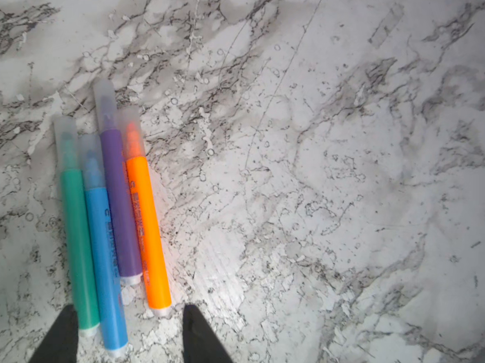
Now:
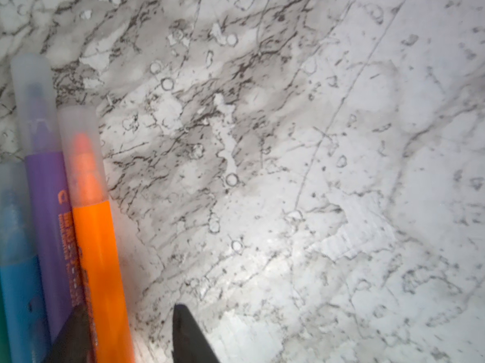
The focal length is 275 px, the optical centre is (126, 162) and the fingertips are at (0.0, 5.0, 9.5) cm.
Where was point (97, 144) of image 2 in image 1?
[139, 128]
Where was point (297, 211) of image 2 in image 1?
[246, 170]
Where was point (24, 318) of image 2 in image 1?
[103, 218]
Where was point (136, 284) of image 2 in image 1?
[160, 210]
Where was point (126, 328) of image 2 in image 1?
[158, 229]
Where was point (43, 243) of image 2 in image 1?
[111, 178]
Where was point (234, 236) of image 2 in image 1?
[214, 183]
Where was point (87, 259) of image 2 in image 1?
[137, 187]
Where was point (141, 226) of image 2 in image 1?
[162, 176]
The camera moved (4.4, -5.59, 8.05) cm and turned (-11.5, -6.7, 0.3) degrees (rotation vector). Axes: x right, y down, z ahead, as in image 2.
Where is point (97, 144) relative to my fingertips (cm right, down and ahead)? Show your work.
Match in image 1: (139, 128)
Lens distortion: small
Corrected for the turn = (139, 128) rotated by (11.5, 6.7, -0.3) degrees = (173, 69)
Parallax in x = 173 − 97 = 76 px
Pixels from centre = 173 − 126 = 47 px
Depth = (focal length × move right − pixels from centre × move ahead) / parallax = (275 × 4.4 − 47 × 8.05) / 76 = (1210 − 378.35) / 76 = 831.65 / 76 = 10.9 cm
Right of the camera = (x − centre x) × depth / focal length = (97 − 126) × 10.9 / 275 = -1.1 cm
Down from the camera = (y − centre y) × depth / focal length = (144 − 162) × 10.9 / 275 = -0.7 cm
From the fingertips = (right, down, depth) − fingertips = (-1.1, -0.7, 10.9) − (0.0, 5.0, 9.5) = (-1.1, -5.7, 1.4) cm
Is that point where the fingertips would close? no
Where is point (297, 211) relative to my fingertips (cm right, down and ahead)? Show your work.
Match in image 1: (246, 170)
Lens distortion: small
Corrected for the turn = (246, 170) rotated by (11.5, 6.7, -0.3) degrees = (289, 112)
Parallax in y = 112 − 211 = -99 px
Pixels from centre = 112 − 162 = -50 px
Depth = (focal length × move down − pixels from centre × move ahead) / parallax = (275 × (-5.59) − (-50) × 8.05) / (-99) = (-1537.25 − (-402.5)) / (-99) = -1134.75 / (-99) = 11.5 cm
Right of the camera ≈ 7.1 cm
Down from the camera ≈ 1.9 cm
From the fingertips = (right, down, depth) − fingertips = (7.1, 1.9, 11.5) − (0.0, 5.0, 9.5) = (7.1, -3.1, 2.0) cm
Is that point where the fingertips would close? no
